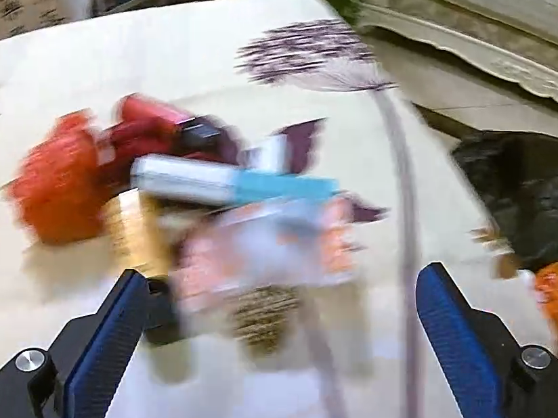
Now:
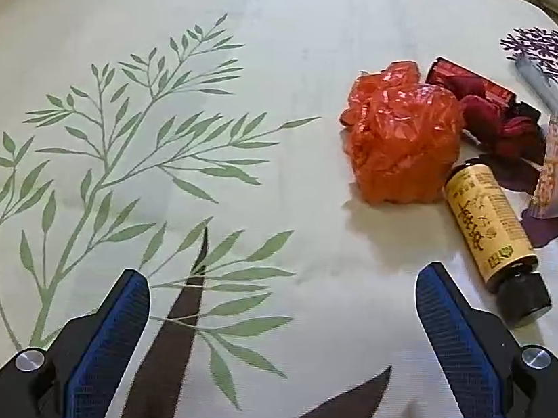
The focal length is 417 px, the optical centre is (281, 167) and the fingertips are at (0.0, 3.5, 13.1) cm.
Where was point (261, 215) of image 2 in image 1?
out of view
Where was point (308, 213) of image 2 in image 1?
[0, 260]
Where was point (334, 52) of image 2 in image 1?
[63, 105]
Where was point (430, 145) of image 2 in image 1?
[55, 191]
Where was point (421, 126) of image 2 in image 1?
[46, 177]
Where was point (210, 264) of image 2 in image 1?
out of view
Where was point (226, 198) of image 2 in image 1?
out of view
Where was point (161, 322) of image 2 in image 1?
out of view
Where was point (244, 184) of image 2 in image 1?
out of view
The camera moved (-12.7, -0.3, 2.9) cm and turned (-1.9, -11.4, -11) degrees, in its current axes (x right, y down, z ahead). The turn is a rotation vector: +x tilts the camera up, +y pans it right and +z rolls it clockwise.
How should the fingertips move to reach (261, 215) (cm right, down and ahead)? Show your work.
Same point in image 1: out of view, so can't triangulate
Depth by eye ≈ 17.6 cm
Right of the camera = (x − centre x) × depth ÷ focal length = (261 − 281) × 17.6 ÷ 417 = -0.8 cm
Down from the camera = (y − centre y) × depth ÷ focal length = (215 − 167) × 17.6 ÷ 417 = 2.0 cm
From the fingertips = (right, down, depth) − fingertips = (-0.8, 2.0, 17.6) − (0.0, 3.5, 13.1) = (-0.8, -1.5, 4.5) cm
Between the fingers? no
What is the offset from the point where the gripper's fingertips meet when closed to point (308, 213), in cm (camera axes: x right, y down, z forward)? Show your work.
Same point in image 1: (0, 260)
Lens distortion: too large to triangulate
Depth by eye ≈ 17.7 cm
Right of the camera = (x − centre x) × depth ÷ focal length = (308 − 281) × 17.7 ÷ 417 = 1.1 cm
Down from the camera = (y − centre y) × depth ÷ focal length = (213 − 167) × 17.7 ÷ 417 = 2.0 cm
From the fingertips = (right, down, depth) − fingertips = (1.1, 2.0, 17.7) − (0.0, 3.5, 13.1) = (1.1, -1.5, 4.6) cm
Between the fingers? no
